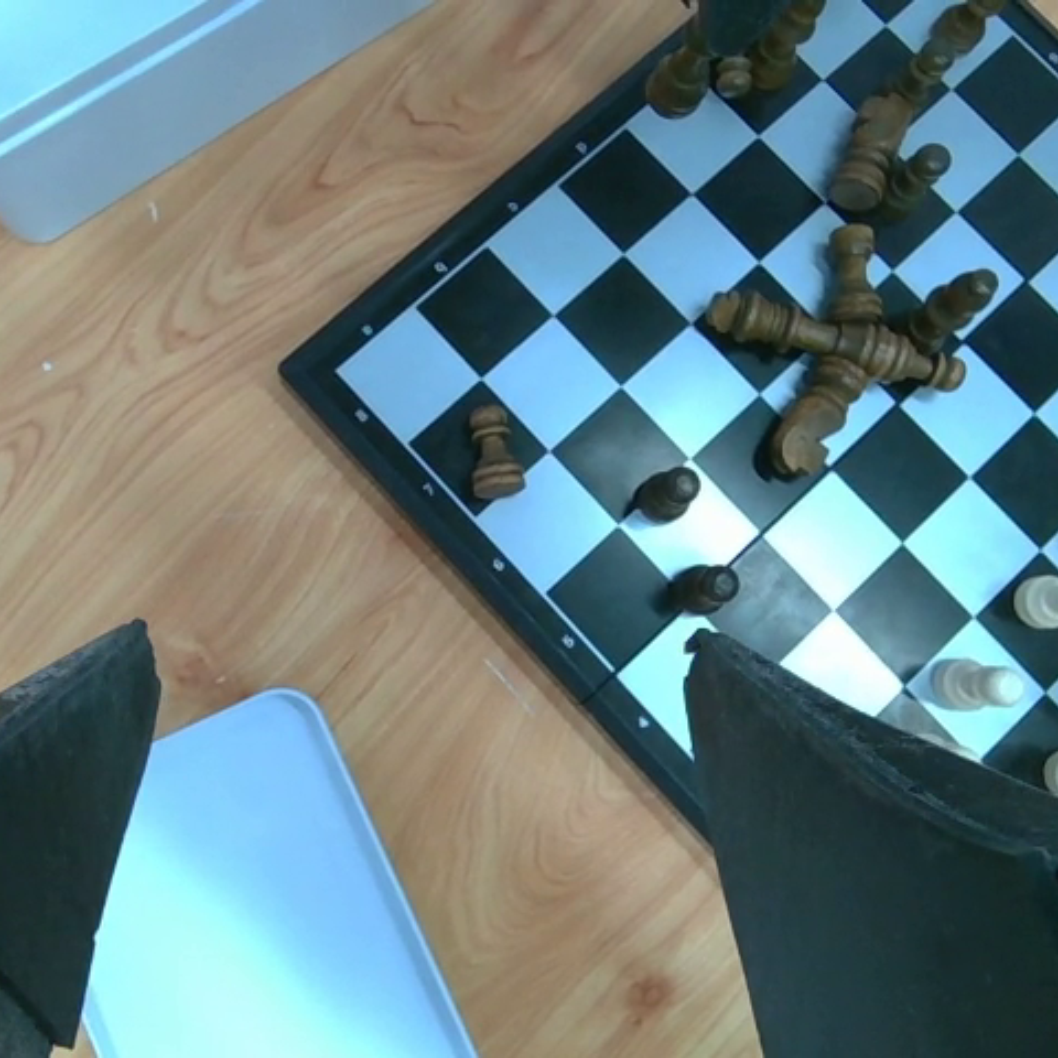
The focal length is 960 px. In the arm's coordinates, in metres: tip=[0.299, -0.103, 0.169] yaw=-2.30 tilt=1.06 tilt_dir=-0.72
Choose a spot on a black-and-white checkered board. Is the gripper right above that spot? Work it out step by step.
Black-and-white checkered board: at (662, 210)
Spot straight below the gripper: (428, 676)
Gap right in the picture: about 0.075 m
Gap up in the picture: about 0.152 m
Picture right, in the arm's axes = (cos(yaw), sin(yaw)) = (cos(-2.30), sin(-2.30)) = (-0.666, -0.746)
Picture up, in the arm's axes = (-sin(yaw), cos(yaw)) = (0.746, -0.666)
Move = gap right * picture right + gap up * picture up = 0.075 * (-0.666, -0.746) + 0.152 * (0.746, -0.666) = (0.063, -0.157) m
Target = tip + move = (0.299, -0.103) + (0.063, -0.157) = (0.362, -0.260) m
Length of the move = sqrt(0.063^2 + (-0.157)^2) = 0.169 m
Lined up (within 0.02 m)? 0.169 >= 0.02, so no
